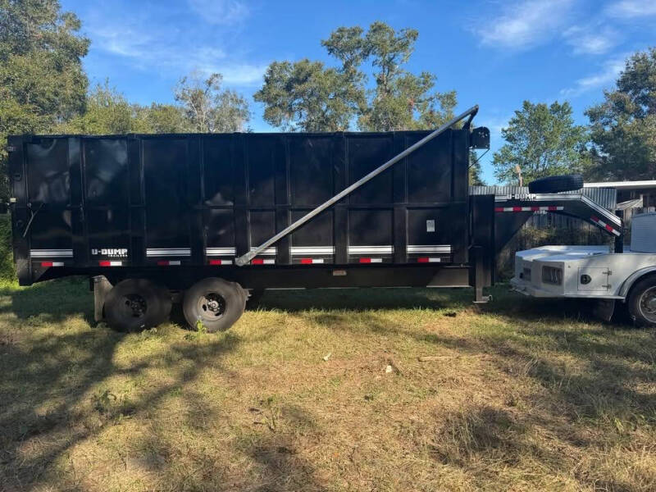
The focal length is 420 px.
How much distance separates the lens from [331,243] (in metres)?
6.24

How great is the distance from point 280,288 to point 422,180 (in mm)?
2702

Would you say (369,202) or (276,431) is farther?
(369,202)

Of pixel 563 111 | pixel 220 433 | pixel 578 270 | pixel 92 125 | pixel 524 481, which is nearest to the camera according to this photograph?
pixel 524 481

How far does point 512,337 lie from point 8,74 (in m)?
27.5

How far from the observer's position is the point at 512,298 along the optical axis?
328 inches

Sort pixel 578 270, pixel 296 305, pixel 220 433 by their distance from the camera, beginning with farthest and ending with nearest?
1. pixel 296 305
2. pixel 578 270
3. pixel 220 433

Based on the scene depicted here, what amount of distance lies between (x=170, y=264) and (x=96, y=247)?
3.67ft

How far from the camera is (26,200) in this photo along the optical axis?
241 inches

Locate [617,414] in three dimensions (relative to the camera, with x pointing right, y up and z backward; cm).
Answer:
(243, -142, -355)

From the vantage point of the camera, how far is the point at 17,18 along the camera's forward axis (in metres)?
32.3

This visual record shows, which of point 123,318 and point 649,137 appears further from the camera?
point 649,137

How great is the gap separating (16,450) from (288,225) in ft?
12.9

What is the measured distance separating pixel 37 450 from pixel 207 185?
388cm

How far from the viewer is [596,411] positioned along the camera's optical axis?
361 cm

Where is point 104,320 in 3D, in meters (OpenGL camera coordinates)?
(-3.50, -1.16, -6.61)

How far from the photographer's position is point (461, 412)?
12.2 ft

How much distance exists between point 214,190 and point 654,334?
6.50 m

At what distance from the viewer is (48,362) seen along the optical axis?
206 inches

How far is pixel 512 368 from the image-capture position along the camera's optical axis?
4.70m

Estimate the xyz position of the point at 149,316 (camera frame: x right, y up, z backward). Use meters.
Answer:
(-2.71, -1.08, -6.40)

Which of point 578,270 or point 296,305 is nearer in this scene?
point 578,270

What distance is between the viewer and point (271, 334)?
6207mm
